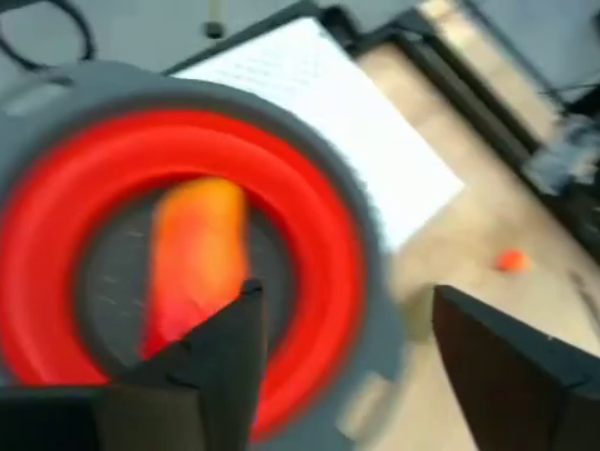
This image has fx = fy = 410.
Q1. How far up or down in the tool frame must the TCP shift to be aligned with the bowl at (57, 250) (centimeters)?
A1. The up/down move of the end effector in its own frame that lines it up with the bowl at (57, 250) is 2.8cm down.

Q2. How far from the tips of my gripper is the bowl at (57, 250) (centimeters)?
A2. The straight-line distance between the gripper tips and the bowl at (57, 250) is 17.6cm.

